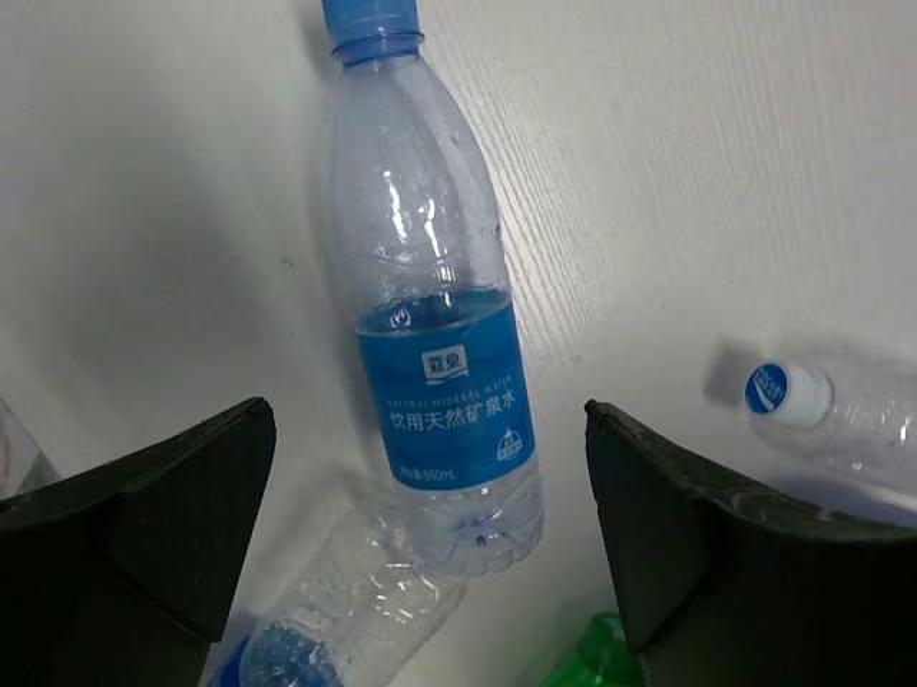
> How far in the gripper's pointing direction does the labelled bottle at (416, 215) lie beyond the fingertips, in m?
0.082 m.
